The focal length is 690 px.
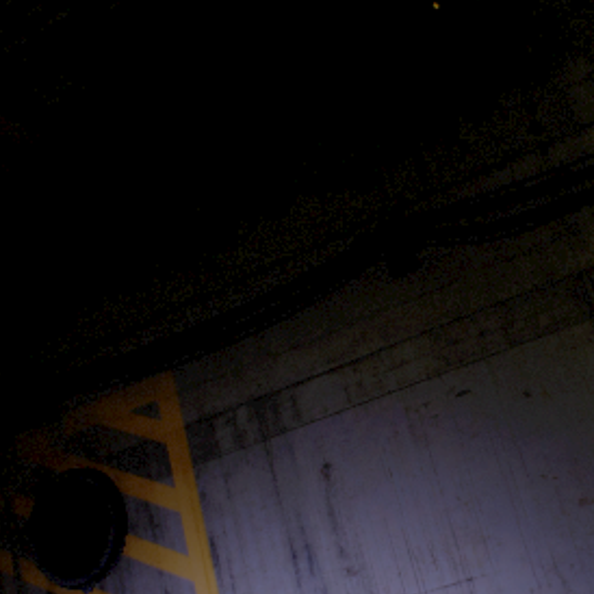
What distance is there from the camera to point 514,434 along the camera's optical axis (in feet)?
12.6

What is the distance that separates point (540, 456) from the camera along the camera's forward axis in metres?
3.74

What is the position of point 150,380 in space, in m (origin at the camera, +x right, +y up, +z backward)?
(-1.00, -0.62, -5.24)

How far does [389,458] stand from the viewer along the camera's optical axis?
4.20m

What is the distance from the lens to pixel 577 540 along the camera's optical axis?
3540 millimetres

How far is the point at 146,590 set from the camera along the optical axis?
489 centimetres

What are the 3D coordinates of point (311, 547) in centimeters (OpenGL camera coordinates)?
(11, -159, -434)

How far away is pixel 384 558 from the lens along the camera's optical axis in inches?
161

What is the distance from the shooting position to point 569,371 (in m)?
3.76

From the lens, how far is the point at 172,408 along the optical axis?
510 cm

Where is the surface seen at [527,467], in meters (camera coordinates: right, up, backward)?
(1.33, -0.98, -3.76)

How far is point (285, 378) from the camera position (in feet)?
15.4
